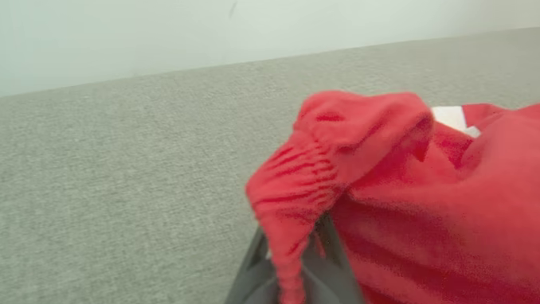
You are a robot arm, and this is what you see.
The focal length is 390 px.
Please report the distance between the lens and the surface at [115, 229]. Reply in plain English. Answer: Estimated at 0.17 meters.
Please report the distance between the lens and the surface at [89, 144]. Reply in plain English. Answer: Estimated at 0.23 meters.
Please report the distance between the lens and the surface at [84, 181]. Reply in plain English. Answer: Estimated at 0.20 meters.
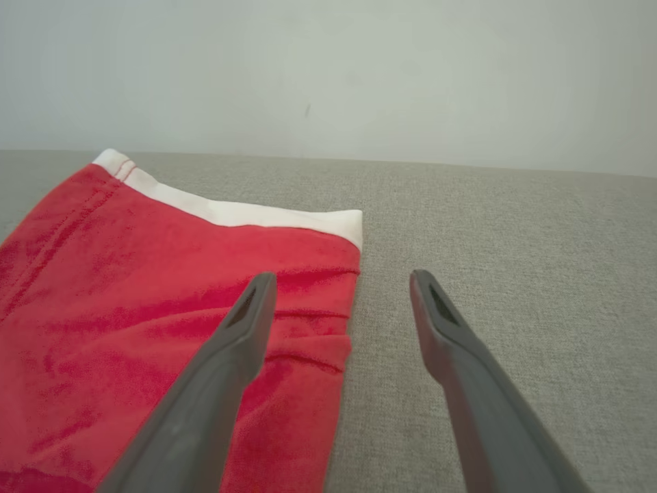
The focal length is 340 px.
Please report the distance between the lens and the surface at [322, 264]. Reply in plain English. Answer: Estimated at 0.18 meters.
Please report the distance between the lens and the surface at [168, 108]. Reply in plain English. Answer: Estimated at 0.53 meters.
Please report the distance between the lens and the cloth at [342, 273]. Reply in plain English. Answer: Estimated at 0.18 meters.
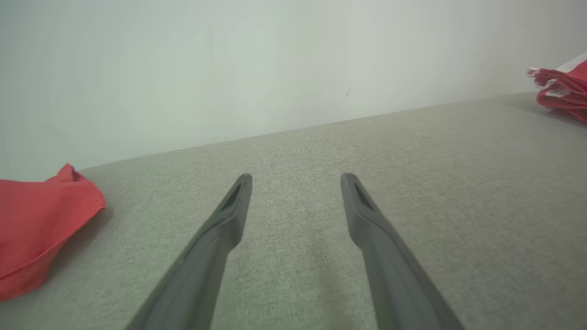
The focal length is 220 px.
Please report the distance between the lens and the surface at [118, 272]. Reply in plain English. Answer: Estimated at 0.15 meters.
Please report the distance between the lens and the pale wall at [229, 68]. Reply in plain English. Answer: Estimated at 0.42 meters.
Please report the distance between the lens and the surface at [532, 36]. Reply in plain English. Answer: Estimated at 0.55 meters.
